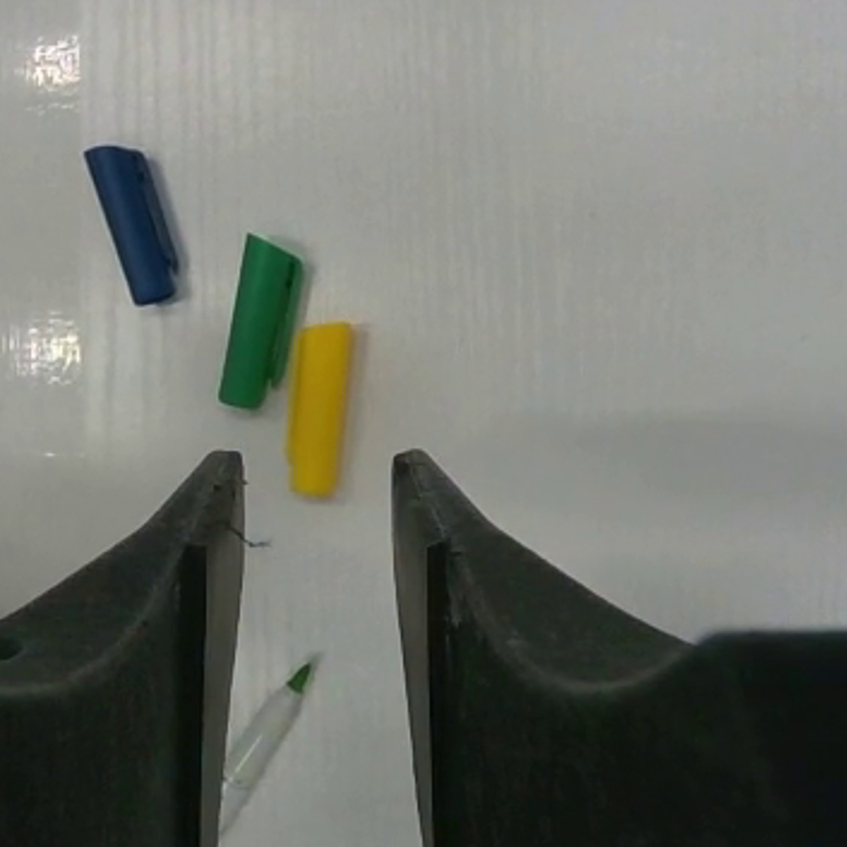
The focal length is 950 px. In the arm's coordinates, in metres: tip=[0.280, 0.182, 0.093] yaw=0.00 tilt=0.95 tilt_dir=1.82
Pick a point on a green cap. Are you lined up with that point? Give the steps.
Green cap: pixel (272, 272)
Going straight down, the gripper lands at: (425, 441)
Offset right in the image ≈ -0.034 m
Offset up in the image ≈ 0.040 m
Image right, in the arm's axes = (cos(yaw), sin(yaw)) = (cos(0.00), sin(0.00)) = (1.000, 0.000)
Image up, in the arm's axes = (-sin(yaw), cos(yaw)) = (0.000, 1.000)
Move = offset right × image right + offset up × image up = -0.034 × (1.000, 0.000) + 0.040 × (0.000, 1.000) = (-0.034, 0.040) m
Target = tip + move = (0.280, 0.182) + (-0.034, 0.040) = (0.246, 0.222) m
Length of the move = √((-0.034)² + 0.040²) = 0.052 m
Lined up (within 0.02 m)? 0.052 ≥ 0.02, so no
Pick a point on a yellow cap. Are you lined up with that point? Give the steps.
Yellow cap: pixel (320, 380)
Going straight down, the gripper lands at: (425, 441)
Offset right in the image ≈ -0.023 m
Offset up in the image ≈ 0.015 m
Image right, in the arm's axes = (cos(yaw), sin(yaw)) = (cos(0.00), sin(0.00)) = (1.000, 0.000)
Image up, in the arm's axes = (-sin(yaw), cos(yaw)) = (0.000, 1.000)
Move = offset right × image right + offset up × image up = -0.023 × (1.000, 0.000) + 0.015 × (0.000, 1.000) = (-0.023, 0.015) m
Target = tip + move = (0.280, 0.182) + (-0.023, 0.015) = (0.257, 0.197) m
Length of the move = √((-0.023)² + 0.015²) = 0.027 m
Lined up (within 0.02 m)? 0.027 ≥ 0.02, so no
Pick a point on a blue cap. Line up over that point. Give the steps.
Blue cap: pixel (123, 178)
Going straight down, the gripper lands at: (425, 441)
Offset right in the image ≈ -0.073 m
Offset up in the image ≈ 0.065 m
Image right, in the arm's axes = (cos(yaw), sin(yaw)) = (cos(0.00), sin(0.00)) = (1.000, 0.000)
Image up, in the arm's axes = (-sin(yaw), cos(yaw)) = (0.000, 1.000)
Move = offset right × image right + offset up × image up = -0.073 × (1.000, 0.000) + 0.065 × (0.000, 1.000) = (-0.073, 0.065) m
Target = tip + move = (0.280, 0.182) + (-0.073, 0.065) = (0.207, 0.247) m
Length of the move = √((-0.073)² + 0.065²) = 0.098 m
Lined up before moving (within 0.02 m)? 0.098 ≥ 0.02, so no
